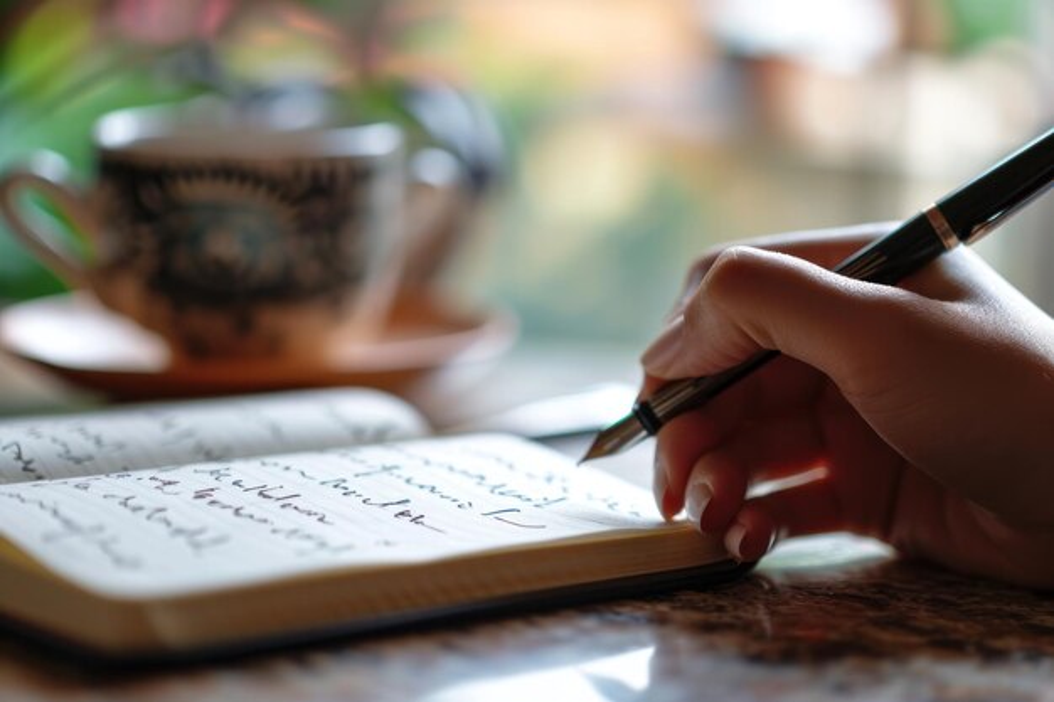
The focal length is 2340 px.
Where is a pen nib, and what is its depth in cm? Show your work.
Pixel: (615, 438)
Opposite edges: (578, 462), (638, 425)
Apparent span = sqrt((638 - 578)^2 + (462 - 425)^2) = 70 px
Physical span: about 2.1 cm
Distance from the camera = focal length * physical span / apparent span = 2340 * 2.1 / 70 = 70.2 cm
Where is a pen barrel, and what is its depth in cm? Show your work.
Pixel: (894, 253)
Opposite edges: (844, 275), (938, 234)
Apparent span = sqrt((938 - 844)^2 + (275 - 234)^2) = 103 px
Physical span: about 2.8 cm
Distance from the camera = focal length * physical span / apparent span = 2340 * 2.8 / 103 = 63.6 cm
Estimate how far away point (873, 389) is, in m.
0.621
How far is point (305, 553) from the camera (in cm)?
57.9
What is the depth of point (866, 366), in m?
0.616
